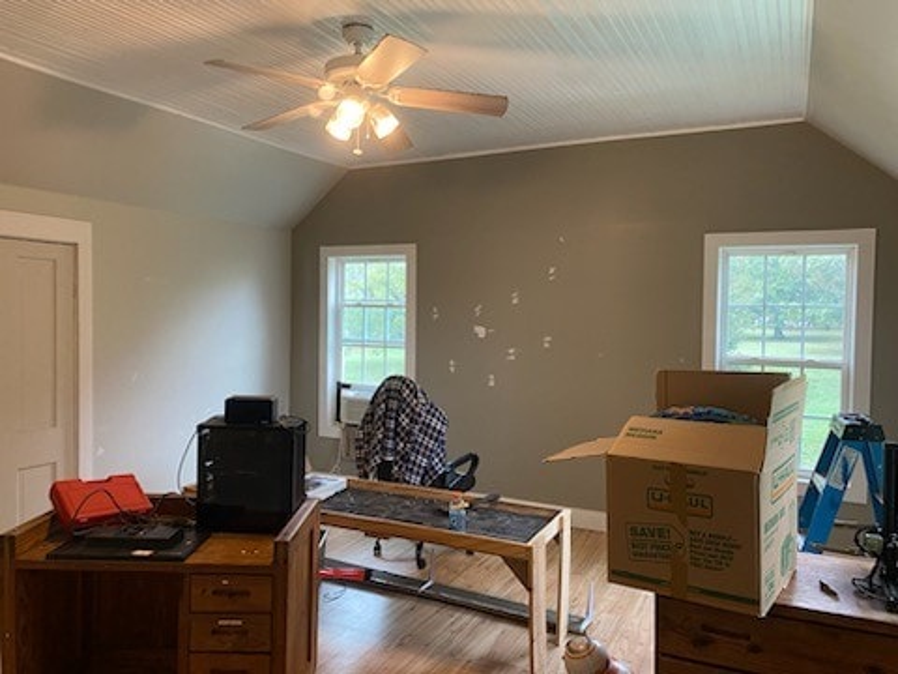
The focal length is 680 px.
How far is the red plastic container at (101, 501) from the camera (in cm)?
218.9
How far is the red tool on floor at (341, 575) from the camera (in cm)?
368.4
